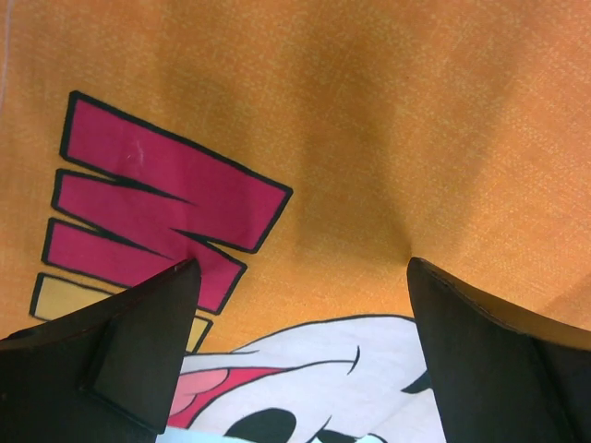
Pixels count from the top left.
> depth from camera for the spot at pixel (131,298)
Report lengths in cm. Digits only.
9.9
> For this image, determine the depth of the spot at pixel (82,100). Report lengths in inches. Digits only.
4.3
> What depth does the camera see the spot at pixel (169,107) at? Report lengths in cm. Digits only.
11.2
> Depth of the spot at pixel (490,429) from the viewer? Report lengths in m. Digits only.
0.083
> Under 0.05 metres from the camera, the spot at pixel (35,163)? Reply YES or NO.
NO
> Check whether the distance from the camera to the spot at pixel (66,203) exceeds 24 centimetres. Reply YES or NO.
NO
